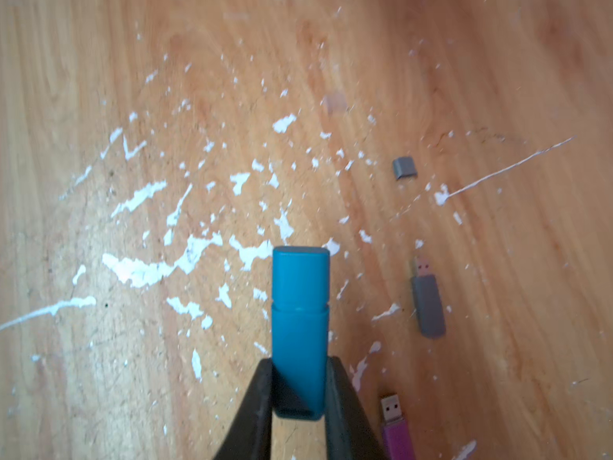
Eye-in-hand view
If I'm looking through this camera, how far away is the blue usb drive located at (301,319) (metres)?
0.089 m

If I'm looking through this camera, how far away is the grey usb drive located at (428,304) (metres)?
0.197 m

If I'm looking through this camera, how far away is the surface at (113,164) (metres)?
0.173 m

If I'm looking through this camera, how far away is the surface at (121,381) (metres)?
0.153 m

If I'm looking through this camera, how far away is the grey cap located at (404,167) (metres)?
0.217 m

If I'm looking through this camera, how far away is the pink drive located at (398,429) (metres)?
0.179 m

